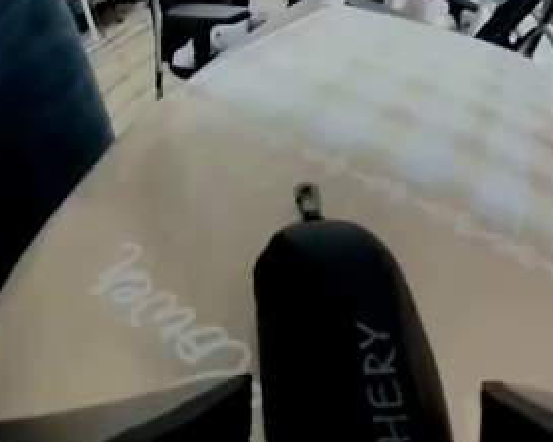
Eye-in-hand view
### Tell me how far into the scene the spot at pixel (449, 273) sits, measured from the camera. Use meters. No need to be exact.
Around 0.17 meters

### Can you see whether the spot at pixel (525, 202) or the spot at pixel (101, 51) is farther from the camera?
The spot at pixel (101, 51)

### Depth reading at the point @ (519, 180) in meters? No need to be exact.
Around 0.21 meters

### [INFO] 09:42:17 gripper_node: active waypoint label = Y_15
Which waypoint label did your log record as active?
Y_15

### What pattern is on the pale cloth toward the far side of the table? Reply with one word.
Checkered

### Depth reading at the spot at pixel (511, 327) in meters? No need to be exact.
Around 0.14 meters

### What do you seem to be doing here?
Reaching for a black case

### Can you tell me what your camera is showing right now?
A black, rounded case with a zipper pull and light lettering is on a beige surface near a white squiggly cord-like item and a pale checkered cloth, with chair parts in the background.

